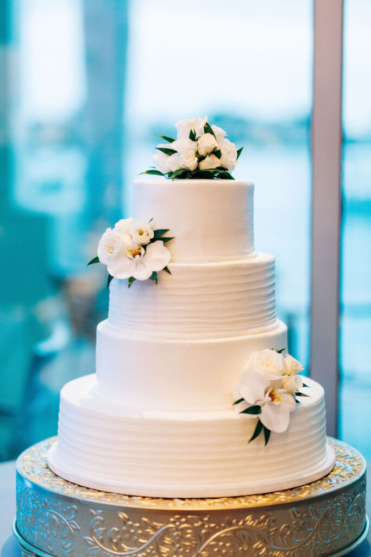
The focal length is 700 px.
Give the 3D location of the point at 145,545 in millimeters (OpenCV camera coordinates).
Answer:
(-120, 808, 2131)

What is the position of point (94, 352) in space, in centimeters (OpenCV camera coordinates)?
(-57, 46, 439)

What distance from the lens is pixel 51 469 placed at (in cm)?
252

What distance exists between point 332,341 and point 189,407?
2.10 meters

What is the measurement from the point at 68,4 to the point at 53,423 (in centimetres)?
255

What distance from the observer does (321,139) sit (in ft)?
13.5

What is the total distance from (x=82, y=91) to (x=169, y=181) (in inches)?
80.5

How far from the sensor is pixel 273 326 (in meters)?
2.54

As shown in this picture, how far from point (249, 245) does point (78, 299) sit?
2022 millimetres

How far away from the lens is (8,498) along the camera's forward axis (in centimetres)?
317

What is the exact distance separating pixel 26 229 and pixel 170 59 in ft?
4.39

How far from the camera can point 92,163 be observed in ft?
14.0

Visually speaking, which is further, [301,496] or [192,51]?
[192,51]

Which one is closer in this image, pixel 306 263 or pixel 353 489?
pixel 353 489

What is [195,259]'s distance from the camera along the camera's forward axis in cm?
240

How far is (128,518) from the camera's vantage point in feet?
7.00

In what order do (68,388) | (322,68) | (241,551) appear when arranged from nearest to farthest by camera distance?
(241,551) → (68,388) → (322,68)

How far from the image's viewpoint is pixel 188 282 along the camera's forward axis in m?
2.33

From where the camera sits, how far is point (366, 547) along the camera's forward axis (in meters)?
2.60

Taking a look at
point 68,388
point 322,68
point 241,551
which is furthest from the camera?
point 322,68

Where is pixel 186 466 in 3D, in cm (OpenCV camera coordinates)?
(0, 59, 223)

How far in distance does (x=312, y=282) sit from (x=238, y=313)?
1.93m

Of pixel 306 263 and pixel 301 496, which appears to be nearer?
pixel 301 496
